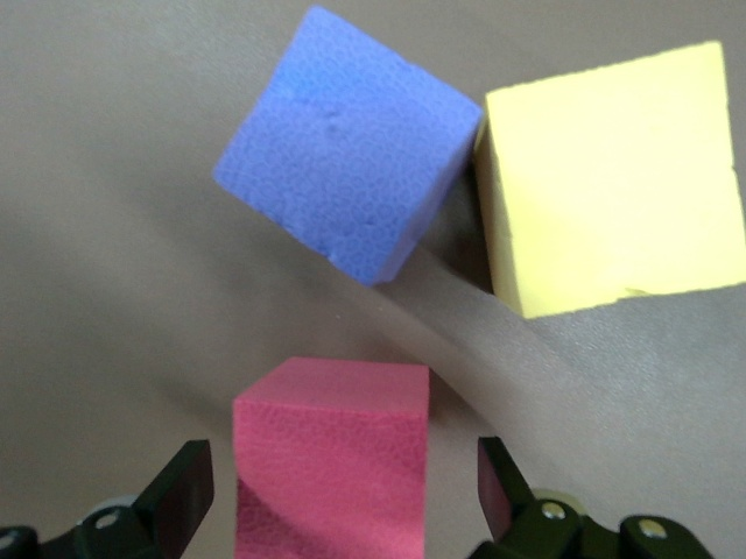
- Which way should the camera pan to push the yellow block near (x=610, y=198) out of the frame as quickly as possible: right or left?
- Left.
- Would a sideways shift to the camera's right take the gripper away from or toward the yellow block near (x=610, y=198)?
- Toward.
